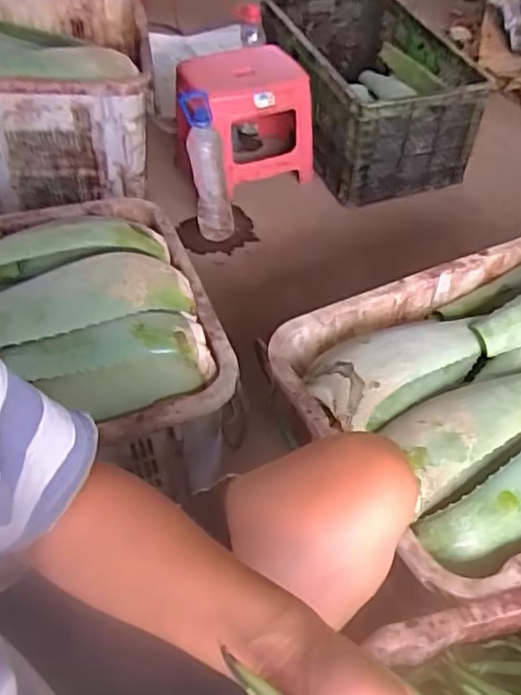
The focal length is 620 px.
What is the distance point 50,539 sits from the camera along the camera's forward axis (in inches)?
17.00

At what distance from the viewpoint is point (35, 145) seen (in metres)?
1.52

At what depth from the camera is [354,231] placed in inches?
69.42

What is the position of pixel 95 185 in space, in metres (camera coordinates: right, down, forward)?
(-0.383, -0.358, 1.600)

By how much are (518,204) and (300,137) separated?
0.76 metres

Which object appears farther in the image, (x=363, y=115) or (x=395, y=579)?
(x=363, y=115)

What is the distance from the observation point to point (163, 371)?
82.6 cm

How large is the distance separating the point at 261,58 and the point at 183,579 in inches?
65.40

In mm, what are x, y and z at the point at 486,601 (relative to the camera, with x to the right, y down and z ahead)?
(240, 272, 599)

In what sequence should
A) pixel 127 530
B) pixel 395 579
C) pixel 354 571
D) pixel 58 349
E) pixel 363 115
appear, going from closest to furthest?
1. pixel 127 530
2. pixel 354 571
3. pixel 395 579
4. pixel 58 349
5. pixel 363 115

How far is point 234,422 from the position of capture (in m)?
0.91

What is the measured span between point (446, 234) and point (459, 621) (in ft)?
4.25

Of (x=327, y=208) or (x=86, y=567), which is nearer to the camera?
(x=86, y=567)

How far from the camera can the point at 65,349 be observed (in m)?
0.81

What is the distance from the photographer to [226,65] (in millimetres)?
1752

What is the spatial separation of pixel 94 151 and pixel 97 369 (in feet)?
2.86

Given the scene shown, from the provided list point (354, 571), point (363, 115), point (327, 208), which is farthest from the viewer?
point (327, 208)

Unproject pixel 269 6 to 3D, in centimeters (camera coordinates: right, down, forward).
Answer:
(3.8, -89.9, 190.0)

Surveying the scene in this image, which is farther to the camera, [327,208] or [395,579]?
[327,208]

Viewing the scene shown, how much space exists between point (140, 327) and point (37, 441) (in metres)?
0.44

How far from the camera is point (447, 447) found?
73.2cm

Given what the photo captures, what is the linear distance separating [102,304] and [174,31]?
6.231ft

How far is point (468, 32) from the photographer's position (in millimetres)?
2598
